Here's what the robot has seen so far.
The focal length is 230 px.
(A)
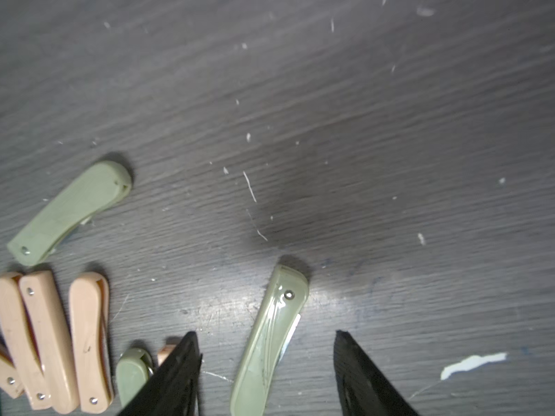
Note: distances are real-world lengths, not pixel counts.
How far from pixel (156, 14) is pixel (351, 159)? 12.4 centimetres.
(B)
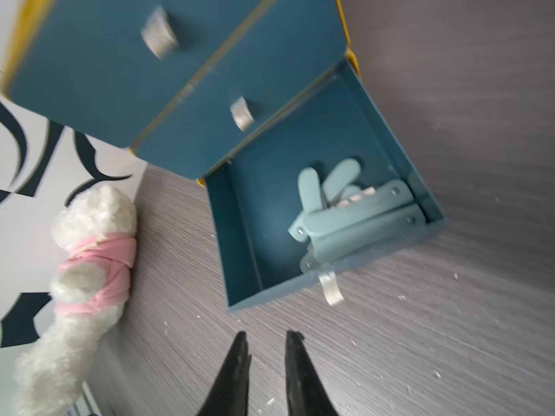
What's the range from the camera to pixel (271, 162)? 29.4 centimetres.
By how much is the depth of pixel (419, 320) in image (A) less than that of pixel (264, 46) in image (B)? 3.2 centimetres.
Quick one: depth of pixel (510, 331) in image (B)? 16.3 centimetres.
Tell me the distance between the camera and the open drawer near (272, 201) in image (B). 28.2 centimetres.
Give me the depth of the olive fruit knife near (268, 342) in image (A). 14.0 centimetres.
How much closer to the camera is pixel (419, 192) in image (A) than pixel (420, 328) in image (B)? 7.2 centimetres.
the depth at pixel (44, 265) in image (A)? 16.3 centimetres.
